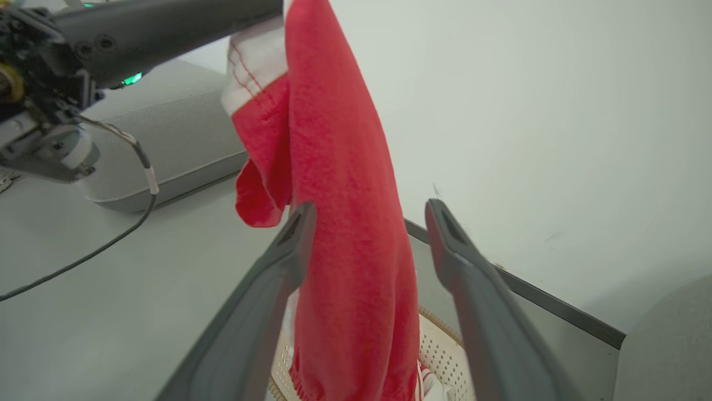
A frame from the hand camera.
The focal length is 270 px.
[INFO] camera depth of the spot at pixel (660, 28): 281 millimetres
